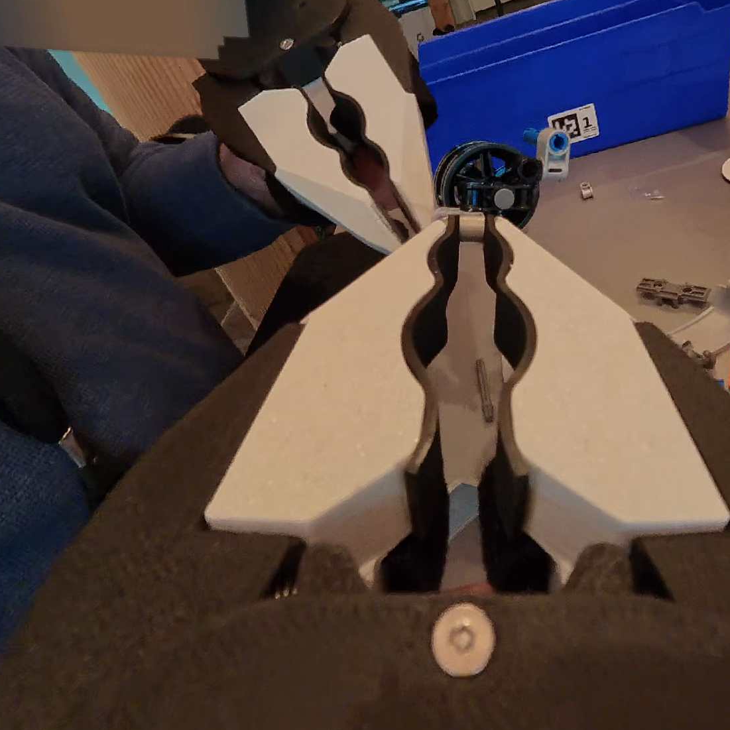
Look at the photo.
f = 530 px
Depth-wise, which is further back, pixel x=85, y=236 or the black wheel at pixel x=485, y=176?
Pixel x=85, y=236.

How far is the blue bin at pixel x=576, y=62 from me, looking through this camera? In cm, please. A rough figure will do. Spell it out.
Thirty-six centimetres.

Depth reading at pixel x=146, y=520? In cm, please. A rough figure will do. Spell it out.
Seven centimetres.

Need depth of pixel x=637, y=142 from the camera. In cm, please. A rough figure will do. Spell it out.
Forty-one centimetres.

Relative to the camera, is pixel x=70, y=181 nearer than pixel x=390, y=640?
No.

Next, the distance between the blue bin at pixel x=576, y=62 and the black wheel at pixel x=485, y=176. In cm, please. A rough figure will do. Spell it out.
Thirty-one centimetres.

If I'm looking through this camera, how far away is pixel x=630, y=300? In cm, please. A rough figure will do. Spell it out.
Twenty-eight centimetres.

